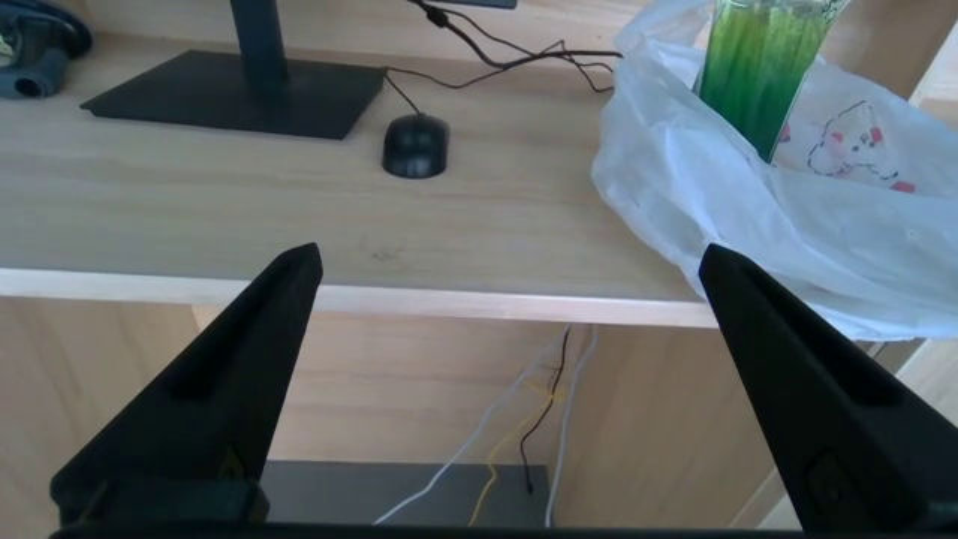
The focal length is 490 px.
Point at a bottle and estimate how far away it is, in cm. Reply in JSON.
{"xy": [764, 60], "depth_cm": 27.4}
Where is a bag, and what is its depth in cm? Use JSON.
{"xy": [779, 195], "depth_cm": 24.1}
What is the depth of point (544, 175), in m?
0.40
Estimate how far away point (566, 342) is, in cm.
90.2
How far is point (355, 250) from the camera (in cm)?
29.1
